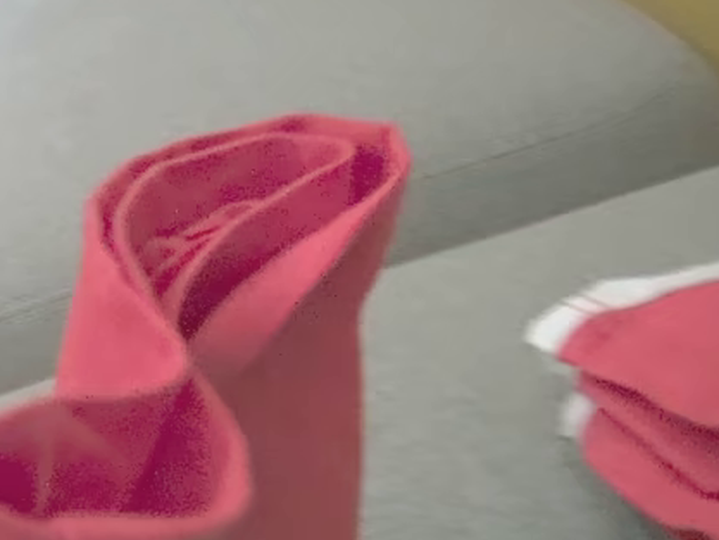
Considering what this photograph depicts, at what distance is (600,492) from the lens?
221mm

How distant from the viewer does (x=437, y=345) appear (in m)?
0.29

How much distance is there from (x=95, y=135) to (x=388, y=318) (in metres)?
0.30

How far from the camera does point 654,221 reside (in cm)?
34.9

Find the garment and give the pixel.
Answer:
(185, 373)

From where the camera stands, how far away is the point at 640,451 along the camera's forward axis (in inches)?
7.82

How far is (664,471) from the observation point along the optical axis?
0.624 ft

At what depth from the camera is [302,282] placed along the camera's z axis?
0.11m

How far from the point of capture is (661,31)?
0.55m

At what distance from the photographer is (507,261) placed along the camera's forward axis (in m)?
0.34

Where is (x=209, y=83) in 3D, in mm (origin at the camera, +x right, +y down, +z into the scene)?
(-94, -118, 557)

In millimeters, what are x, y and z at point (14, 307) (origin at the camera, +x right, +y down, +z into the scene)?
(-186, 17, 444)
